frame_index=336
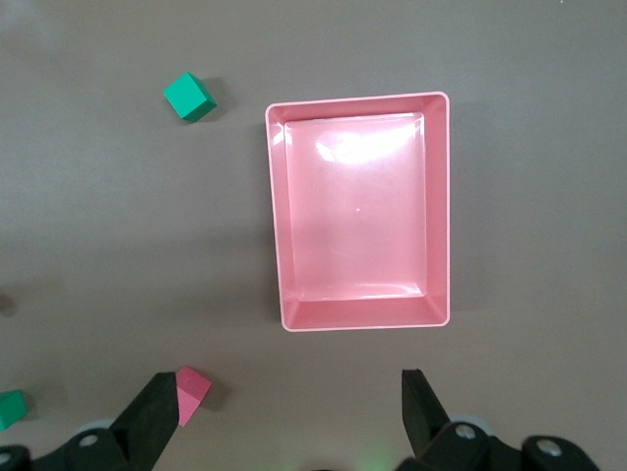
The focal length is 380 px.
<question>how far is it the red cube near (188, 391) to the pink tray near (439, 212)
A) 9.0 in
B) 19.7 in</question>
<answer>B</answer>
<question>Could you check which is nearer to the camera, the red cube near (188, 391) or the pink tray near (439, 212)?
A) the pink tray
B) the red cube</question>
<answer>A</answer>
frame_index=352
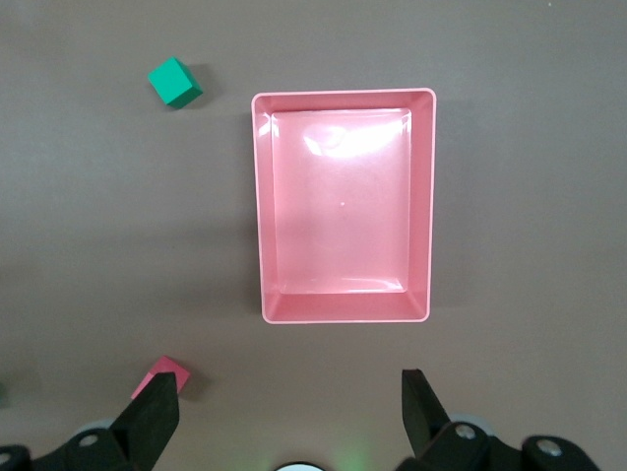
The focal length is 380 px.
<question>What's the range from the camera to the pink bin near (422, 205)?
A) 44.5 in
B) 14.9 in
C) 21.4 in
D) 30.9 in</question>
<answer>C</answer>
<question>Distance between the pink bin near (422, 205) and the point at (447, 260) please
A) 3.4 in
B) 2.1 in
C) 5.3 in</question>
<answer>C</answer>
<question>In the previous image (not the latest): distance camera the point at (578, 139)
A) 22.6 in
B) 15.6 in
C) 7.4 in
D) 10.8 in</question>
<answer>A</answer>
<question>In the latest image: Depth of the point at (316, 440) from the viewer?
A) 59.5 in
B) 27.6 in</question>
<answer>B</answer>
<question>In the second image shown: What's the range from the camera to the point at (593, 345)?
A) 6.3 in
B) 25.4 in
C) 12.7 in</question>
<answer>B</answer>
